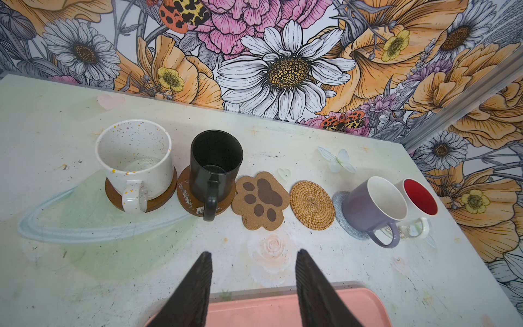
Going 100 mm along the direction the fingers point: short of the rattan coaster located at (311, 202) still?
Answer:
yes
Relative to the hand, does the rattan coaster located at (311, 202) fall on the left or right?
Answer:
right
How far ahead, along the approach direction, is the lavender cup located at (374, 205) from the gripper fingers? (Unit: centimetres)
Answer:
approximately 20.2 cm
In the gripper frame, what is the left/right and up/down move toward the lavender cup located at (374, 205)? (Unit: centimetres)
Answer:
22.5 cm right, 13.7 cm down
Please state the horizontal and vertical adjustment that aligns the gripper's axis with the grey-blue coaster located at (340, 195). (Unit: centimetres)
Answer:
21.2 cm right, 18.7 cm down
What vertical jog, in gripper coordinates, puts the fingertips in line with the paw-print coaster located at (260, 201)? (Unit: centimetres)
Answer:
15.1 cm down
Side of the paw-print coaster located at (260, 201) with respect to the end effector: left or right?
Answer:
right
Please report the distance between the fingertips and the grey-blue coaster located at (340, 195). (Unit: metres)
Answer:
approximately 0.408 m
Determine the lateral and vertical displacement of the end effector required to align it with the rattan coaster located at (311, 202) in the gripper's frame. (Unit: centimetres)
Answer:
13.0 cm right, 17.8 cm down
